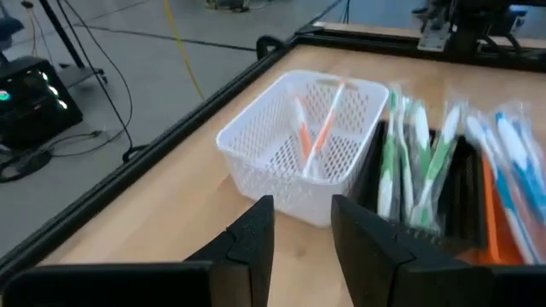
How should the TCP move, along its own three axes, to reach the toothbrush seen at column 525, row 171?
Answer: 22.7 cm right, 4.7 cm down and 14.2 cm forward.
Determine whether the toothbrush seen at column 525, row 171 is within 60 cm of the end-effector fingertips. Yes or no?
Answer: Yes.
